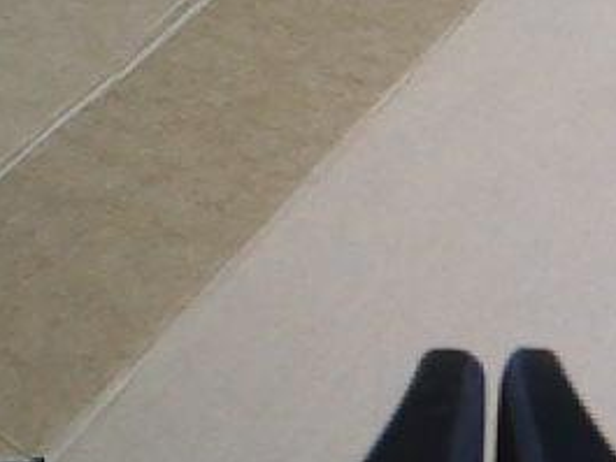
<question>i need the depth for the surface at column 352, row 296
(a) 36.0 cm
(b) 21.4 cm</question>
<answer>(a)</answer>
<question>Estimate depth: the surface at column 68, row 165.
(a) 86.4 cm
(b) 58.5 cm
(c) 39.6 cm</question>
<answer>(c)</answer>
<question>Estimate the camera's range to the surface at column 94, row 305.
(a) 65.6 cm
(b) 36.7 cm</question>
<answer>(b)</answer>
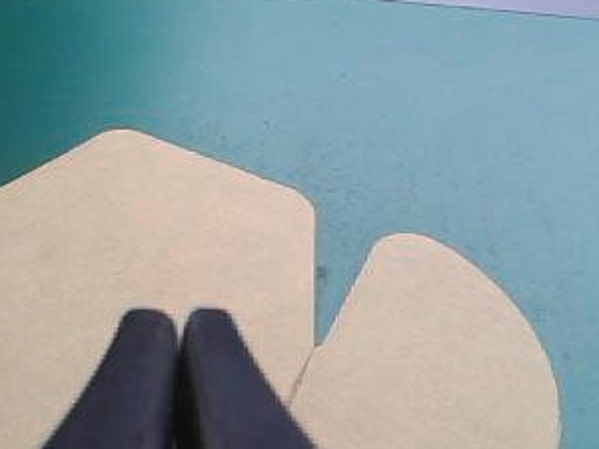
<question>i need the depth for the surface at column 118, row 108
(a) 58.6 cm
(b) 94.9 cm</question>
<answer>(a)</answer>
<question>Estimate depth: the surface at column 158, row 220.
(a) 104.2 cm
(b) 49.4 cm</question>
<answer>(b)</answer>
<question>Estimate the camera's range to the lid panel at column 30, row 348.
(a) 40.9 cm
(b) 19.4 cm</question>
<answer>(a)</answer>
